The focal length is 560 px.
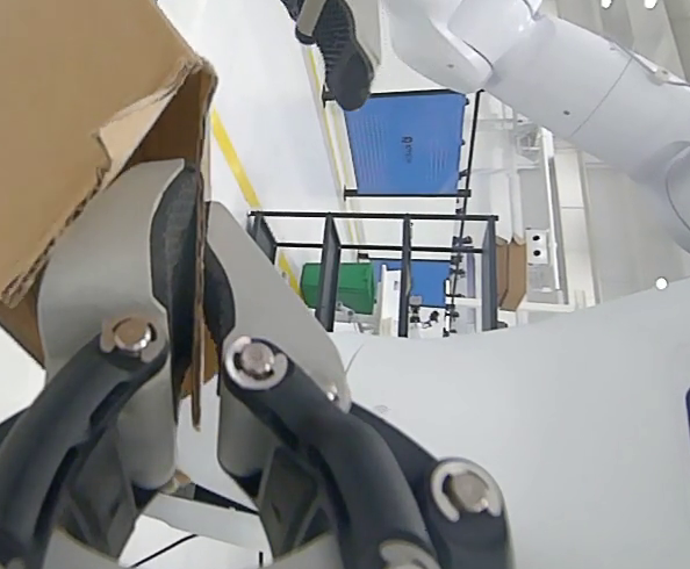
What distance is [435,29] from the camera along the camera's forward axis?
43.2 cm

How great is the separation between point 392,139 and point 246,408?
13.402 feet

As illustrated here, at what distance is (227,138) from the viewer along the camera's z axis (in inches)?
91.72

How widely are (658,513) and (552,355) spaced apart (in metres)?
0.126

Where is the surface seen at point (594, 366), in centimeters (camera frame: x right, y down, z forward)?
(17.6, 5.7, 46.1)

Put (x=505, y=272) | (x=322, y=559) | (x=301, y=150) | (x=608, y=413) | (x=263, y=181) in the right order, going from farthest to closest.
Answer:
1. (x=301, y=150)
2. (x=263, y=181)
3. (x=505, y=272)
4. (x=608, y=413)
5. (x=322, y=559)

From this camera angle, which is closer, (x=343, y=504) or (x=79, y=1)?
(x=343, y=504)

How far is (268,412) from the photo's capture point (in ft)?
0.272

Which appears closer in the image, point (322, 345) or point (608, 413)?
point (322, 345)

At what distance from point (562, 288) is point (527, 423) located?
530.7 centimetres

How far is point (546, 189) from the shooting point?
5438mm

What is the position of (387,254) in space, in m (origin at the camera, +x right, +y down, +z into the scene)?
(0.245, -0.180, 3.494)

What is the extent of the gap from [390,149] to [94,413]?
13.563 feet

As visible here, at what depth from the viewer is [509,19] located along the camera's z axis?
17.91 inches

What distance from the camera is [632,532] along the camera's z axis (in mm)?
404

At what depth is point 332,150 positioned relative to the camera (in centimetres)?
412.4

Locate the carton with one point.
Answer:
(35, 80)

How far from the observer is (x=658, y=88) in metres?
0.508
